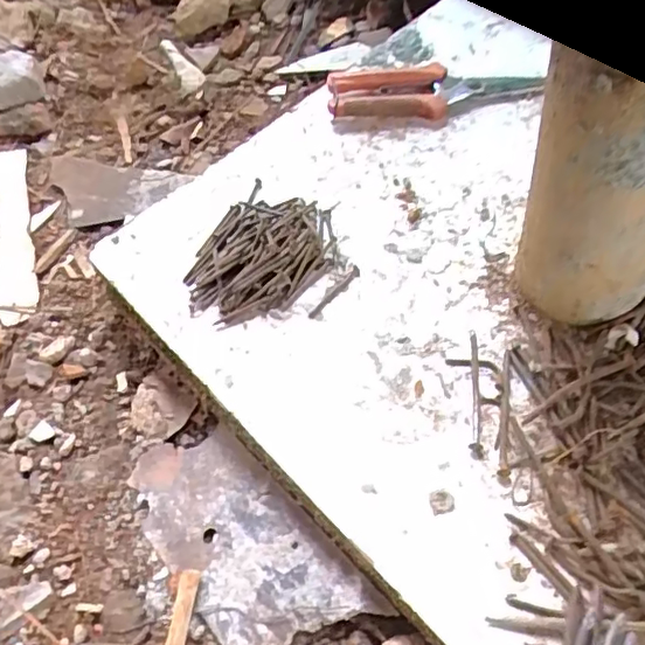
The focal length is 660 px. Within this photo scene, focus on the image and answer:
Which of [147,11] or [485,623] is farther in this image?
[147,11]

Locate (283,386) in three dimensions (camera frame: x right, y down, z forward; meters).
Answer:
(-0.024, 0.039, 0.402)

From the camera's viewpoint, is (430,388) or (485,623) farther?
(430,388)

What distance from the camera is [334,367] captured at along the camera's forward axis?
0.405m

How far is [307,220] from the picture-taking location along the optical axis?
1.506 feet

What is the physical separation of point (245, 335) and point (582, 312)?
209 mm

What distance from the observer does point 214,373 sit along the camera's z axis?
1.373 ft

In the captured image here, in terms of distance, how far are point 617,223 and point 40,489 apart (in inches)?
15.65

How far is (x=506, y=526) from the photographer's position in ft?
1.123

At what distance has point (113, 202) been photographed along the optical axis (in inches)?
23.58

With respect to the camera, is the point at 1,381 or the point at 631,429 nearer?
the point at 631,429

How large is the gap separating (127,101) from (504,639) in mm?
609

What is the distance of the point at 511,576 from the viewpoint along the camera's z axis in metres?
0.330

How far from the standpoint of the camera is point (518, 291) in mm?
414

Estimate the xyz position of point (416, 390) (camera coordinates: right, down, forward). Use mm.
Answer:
(56, 41, 393)

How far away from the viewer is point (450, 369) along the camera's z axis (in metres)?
0.397

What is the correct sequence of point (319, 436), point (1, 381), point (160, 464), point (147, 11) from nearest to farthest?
point (319, 436) → point (160, 464) → point (1, 381) → point (147, 11)

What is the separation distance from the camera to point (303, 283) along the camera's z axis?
0.441m

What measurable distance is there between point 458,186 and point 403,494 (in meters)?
0.227

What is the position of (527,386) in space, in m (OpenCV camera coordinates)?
(0.120, 0.037, 0.384)

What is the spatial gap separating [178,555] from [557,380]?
0.249m

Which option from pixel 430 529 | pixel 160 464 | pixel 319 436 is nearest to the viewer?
pixel 430 529

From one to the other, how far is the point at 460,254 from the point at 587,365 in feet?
0.364
